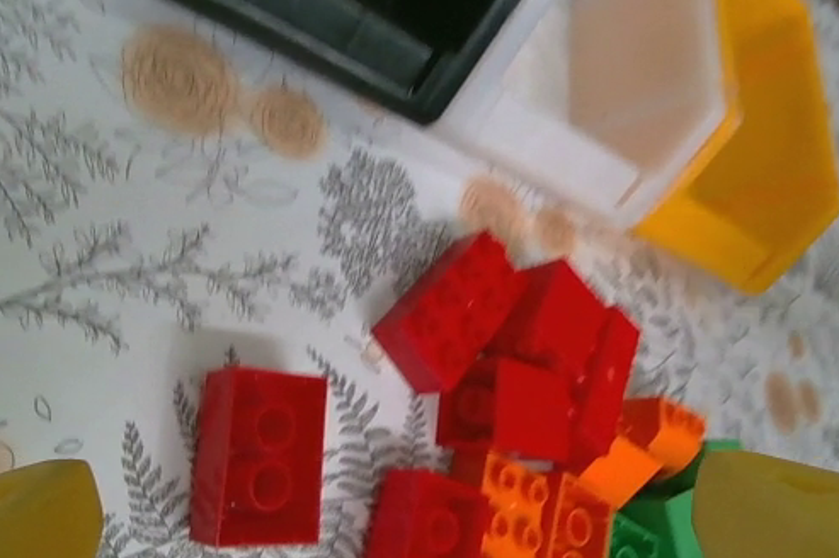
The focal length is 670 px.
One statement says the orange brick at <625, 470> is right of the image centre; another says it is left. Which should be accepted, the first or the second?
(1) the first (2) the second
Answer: (1) the first
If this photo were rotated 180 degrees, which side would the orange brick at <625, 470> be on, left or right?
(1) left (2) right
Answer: (1) left
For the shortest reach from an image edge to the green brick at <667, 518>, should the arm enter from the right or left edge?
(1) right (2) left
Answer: (1) right
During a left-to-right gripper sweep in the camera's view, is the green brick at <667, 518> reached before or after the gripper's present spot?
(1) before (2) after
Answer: (2) after
